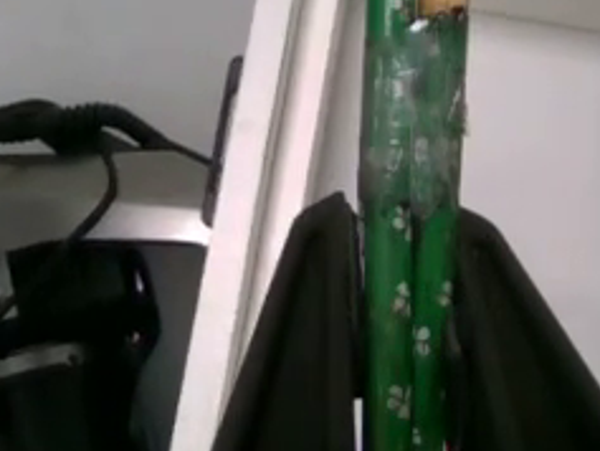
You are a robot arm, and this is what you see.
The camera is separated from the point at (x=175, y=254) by 68 centimeters.
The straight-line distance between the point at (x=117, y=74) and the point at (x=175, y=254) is 34 centimeters.
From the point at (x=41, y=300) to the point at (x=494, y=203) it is 39 centimeters.
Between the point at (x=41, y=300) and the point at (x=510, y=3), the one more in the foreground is the point at (x=510, y=3).
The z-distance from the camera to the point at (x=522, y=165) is 54 centimeters.
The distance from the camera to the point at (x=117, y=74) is 94 centimeters.
